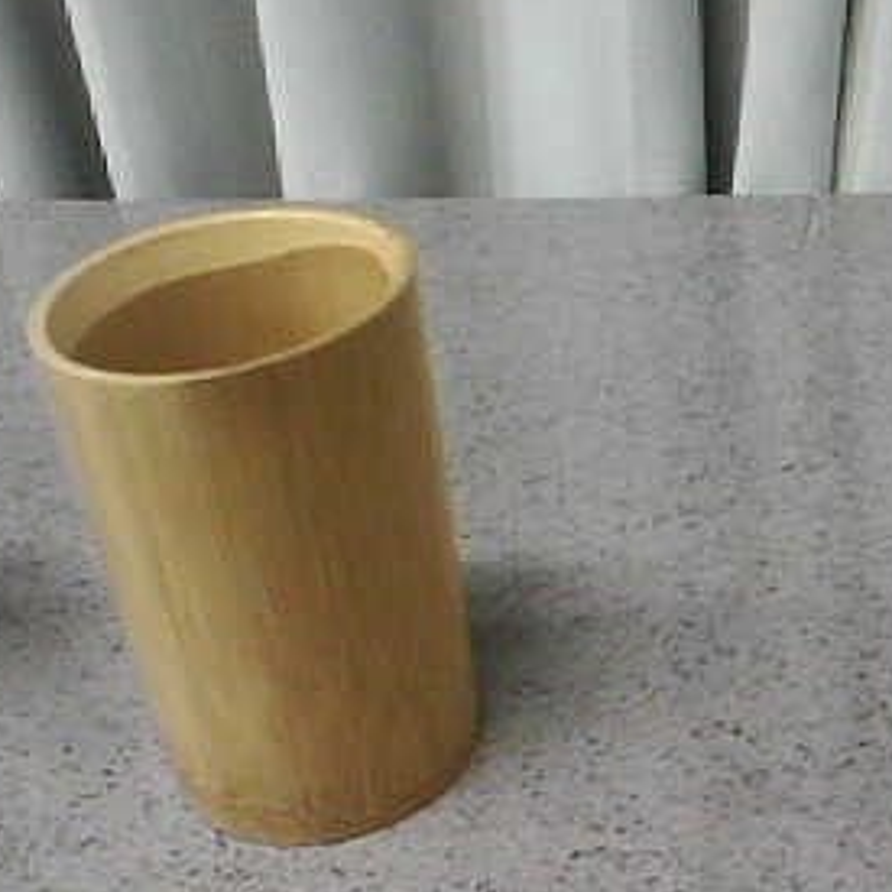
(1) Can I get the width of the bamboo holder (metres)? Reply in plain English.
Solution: The bamboo holder is roughly 0.075 m across.
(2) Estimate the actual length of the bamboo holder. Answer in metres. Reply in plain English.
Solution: The longest measurement of the bamboo holder is around 0.147 m.
